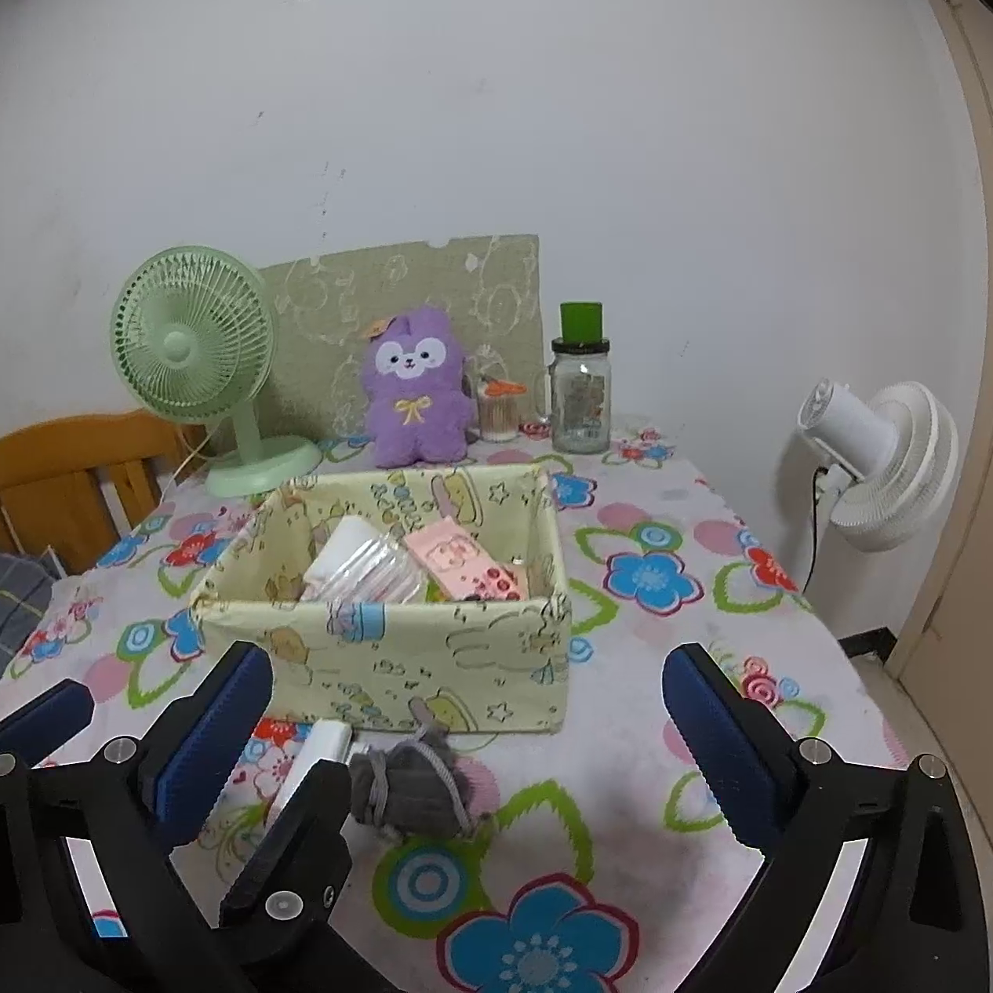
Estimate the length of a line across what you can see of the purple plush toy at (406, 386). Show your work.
Physical size ≈ 12.7 cm
Edges: (364, 390), (462, 383)
Size in pixels = √((462 − 364)² + (390 − 383)²) = 98 px
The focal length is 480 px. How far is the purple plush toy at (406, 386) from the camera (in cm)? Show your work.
Depth = focal length × physical size / size in pixels = 480 × 12.7 / 98 = 62.2 cm
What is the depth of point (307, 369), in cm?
68.4
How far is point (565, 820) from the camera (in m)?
0.199
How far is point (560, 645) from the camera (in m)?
0.213
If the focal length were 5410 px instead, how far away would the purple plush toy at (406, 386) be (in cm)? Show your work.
Depth = focal length × physical size / size in pixels = 5410 × 12.7 / 98 = 701.1 cm
